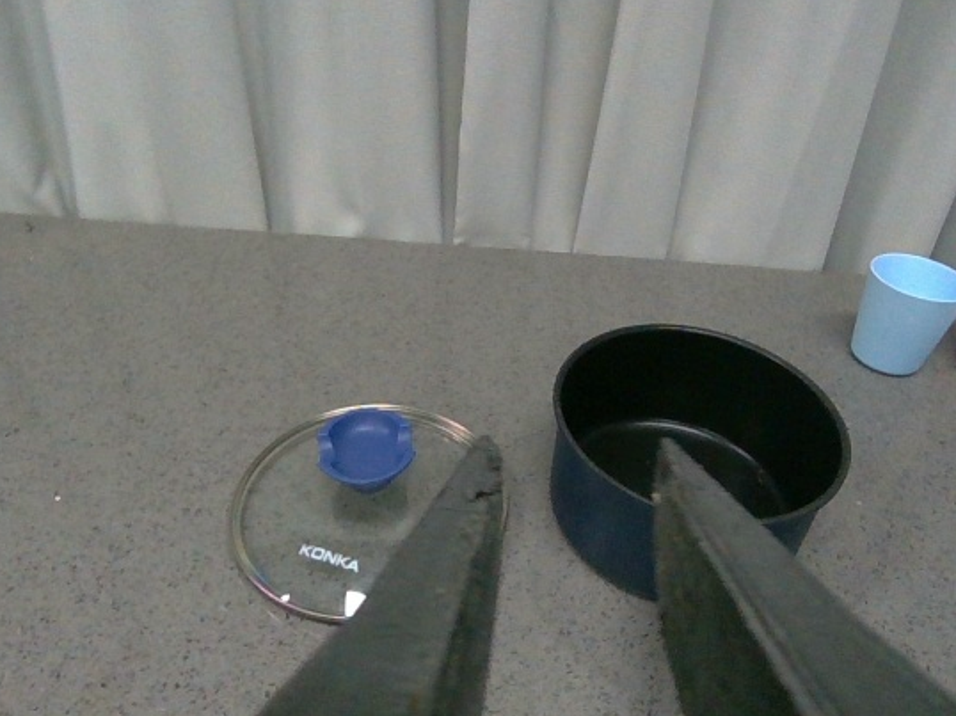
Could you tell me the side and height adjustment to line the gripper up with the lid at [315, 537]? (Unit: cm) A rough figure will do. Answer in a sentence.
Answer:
Move 12 cm left and 25 cm down to align with the lid at [315, 537].
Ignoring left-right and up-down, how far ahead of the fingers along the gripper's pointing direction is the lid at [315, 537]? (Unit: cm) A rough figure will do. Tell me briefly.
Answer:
Approx. 22 cm.
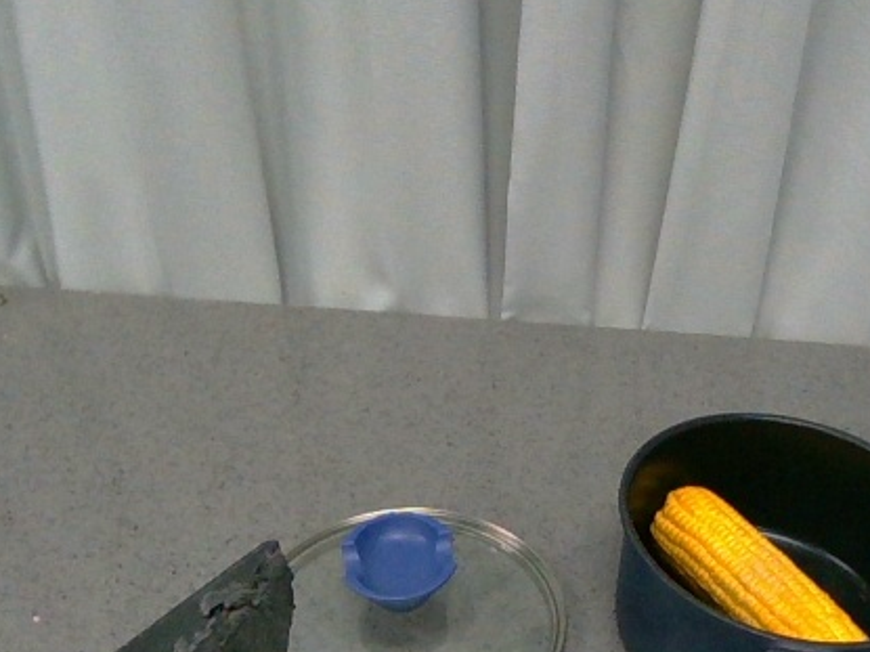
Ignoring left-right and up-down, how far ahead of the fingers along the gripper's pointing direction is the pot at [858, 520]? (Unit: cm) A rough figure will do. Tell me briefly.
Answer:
Approx. 30 cm.
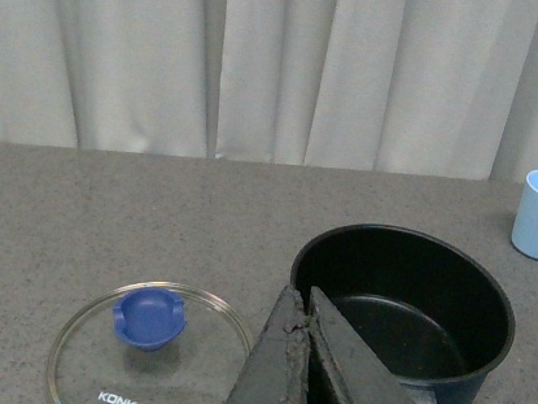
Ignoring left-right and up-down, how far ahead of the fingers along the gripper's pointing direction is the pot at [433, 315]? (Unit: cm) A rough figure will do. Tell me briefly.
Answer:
Approx. 28 cm.
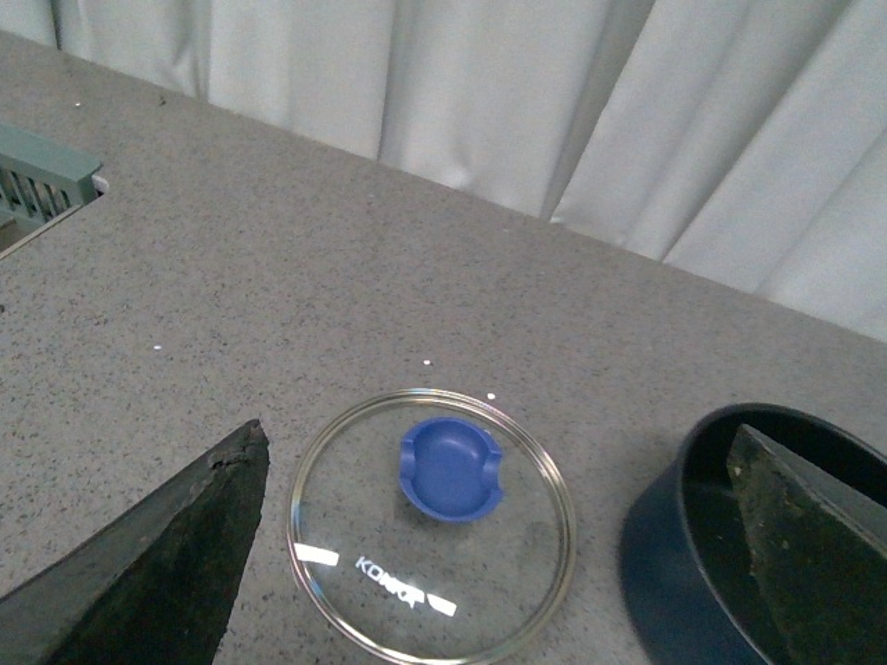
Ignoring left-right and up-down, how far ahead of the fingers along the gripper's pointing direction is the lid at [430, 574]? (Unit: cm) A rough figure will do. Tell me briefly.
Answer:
Approx. 12 cm.
